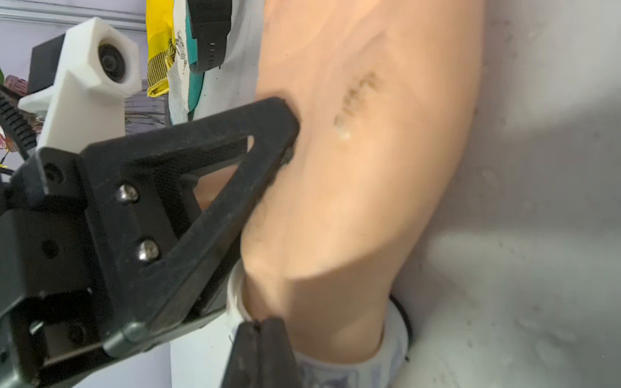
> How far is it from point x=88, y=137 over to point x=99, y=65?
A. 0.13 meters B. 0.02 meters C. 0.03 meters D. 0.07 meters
C. 0.03 meters
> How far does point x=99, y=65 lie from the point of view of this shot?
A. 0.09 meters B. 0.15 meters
B. 0.15 meters
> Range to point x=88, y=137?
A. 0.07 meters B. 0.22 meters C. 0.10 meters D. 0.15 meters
D. 0.15 meters
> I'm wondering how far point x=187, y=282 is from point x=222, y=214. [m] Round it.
0.02 meters
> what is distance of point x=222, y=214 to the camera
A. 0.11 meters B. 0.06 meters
A. 0.11 meters
